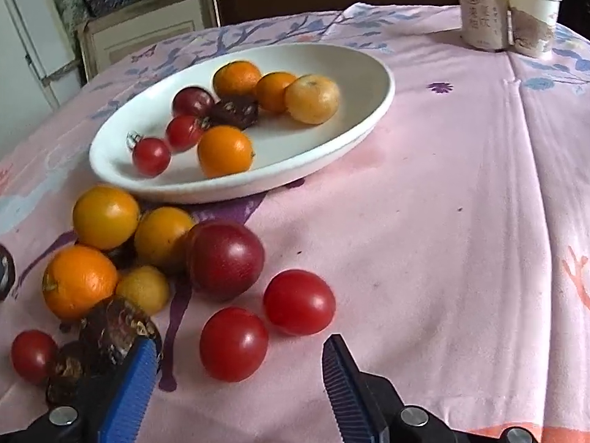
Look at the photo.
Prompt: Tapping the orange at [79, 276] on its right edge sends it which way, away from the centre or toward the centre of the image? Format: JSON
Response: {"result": "away from the centre"}

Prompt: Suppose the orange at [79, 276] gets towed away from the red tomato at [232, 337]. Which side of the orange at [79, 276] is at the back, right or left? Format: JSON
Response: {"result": "right"}

